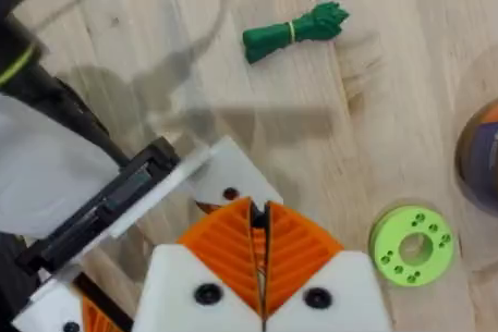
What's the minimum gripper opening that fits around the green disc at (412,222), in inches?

3.3 in

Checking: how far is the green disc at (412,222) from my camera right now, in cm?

42.3 cm

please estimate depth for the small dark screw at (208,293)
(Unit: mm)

139 mm

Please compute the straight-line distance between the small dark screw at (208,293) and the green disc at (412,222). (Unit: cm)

33.8 cm

